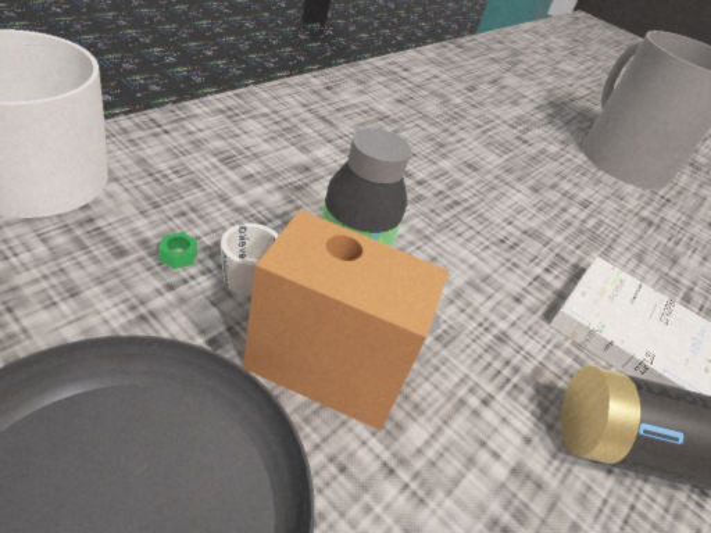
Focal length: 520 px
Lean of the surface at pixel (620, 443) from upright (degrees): 22
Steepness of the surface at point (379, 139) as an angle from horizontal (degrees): 0
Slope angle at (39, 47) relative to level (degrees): 89
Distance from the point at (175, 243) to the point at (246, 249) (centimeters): 4.2
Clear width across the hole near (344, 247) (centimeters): 1.7
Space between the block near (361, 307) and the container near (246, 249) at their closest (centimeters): 1.4
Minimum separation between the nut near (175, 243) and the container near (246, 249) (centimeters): 1.7
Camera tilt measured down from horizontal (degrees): 43
